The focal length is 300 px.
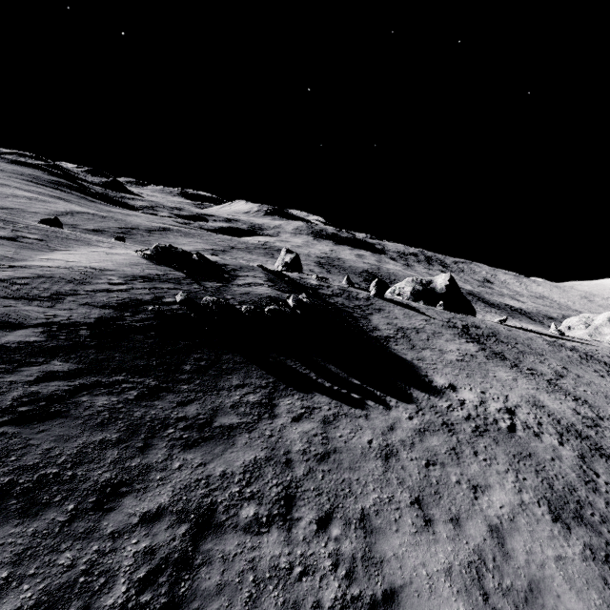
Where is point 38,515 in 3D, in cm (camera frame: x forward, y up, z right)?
(594, -409, -519)

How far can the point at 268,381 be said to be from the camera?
13445mm

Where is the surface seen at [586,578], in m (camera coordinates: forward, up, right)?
(8.12, -7.27, 7.50)

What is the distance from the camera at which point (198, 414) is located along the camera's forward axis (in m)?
10.3

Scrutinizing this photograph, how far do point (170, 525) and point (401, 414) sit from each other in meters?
10.4

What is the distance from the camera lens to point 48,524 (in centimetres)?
585

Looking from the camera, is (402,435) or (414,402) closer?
(402,435)

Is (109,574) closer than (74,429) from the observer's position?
Yes

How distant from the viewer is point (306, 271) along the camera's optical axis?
7206 centimetres

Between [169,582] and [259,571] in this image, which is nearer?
[169,582]

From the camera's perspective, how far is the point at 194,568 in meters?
6.00

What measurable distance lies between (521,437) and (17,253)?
93.5 ft

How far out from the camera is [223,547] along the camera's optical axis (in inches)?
257

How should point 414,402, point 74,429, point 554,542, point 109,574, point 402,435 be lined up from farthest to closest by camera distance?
point 414,402 → point 402,435 → point 554,542 → point 74,429 → point 109,574

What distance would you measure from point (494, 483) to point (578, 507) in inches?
115

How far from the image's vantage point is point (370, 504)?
8.70 m

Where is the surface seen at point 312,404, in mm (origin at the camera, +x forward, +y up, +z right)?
(12867, -4202, 302)

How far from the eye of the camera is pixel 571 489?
11.6 meters

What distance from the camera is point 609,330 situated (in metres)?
65.4

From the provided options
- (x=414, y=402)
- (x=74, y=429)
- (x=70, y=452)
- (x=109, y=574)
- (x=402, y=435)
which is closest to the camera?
(x=109, y=574)

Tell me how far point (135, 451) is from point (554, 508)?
13.5 metres

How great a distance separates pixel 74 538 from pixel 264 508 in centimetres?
392

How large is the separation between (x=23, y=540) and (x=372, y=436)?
10002 millimetres
